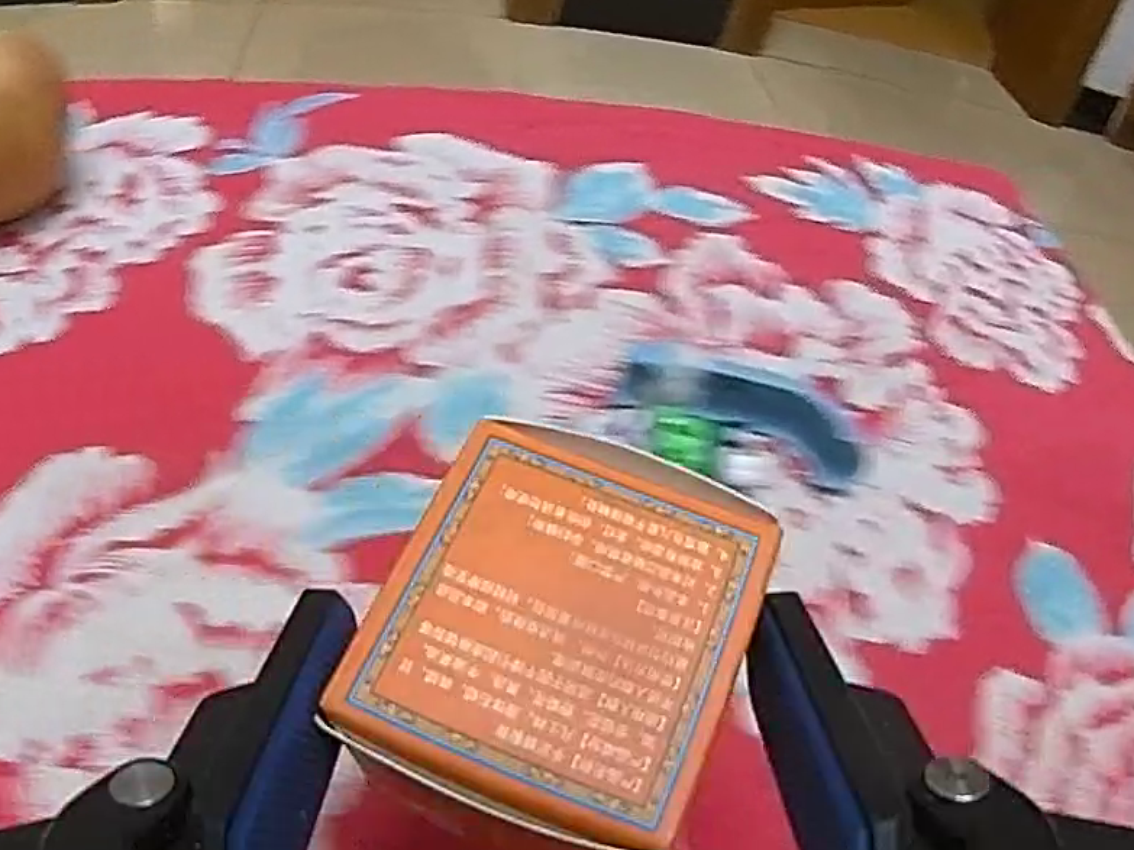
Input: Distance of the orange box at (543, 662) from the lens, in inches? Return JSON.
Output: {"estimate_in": 3.9}
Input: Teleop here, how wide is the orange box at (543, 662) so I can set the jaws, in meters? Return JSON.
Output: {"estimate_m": 0.042}
